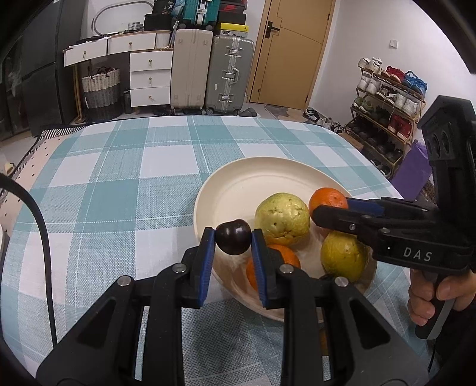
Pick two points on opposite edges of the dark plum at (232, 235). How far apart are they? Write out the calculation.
Actual span ≈ 2.4 cm
Edge pixels: (229, 221), (238, 255)
Span in pixels = √((238 - 229)² + (255 - 221)²) = 35 px
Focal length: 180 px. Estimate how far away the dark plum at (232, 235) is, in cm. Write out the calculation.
Depth = focal length · actual span / span in pixels = 180 · 2.4 / 35 = 12.3 cm
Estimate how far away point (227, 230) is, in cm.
11.8
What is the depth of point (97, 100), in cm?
108.1
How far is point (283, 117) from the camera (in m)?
1.889
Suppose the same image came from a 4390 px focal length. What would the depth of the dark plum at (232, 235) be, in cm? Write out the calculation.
Depth = focal length · actual span / span in pixels = 4390 · 2.4 / 35 = 301.0 cm
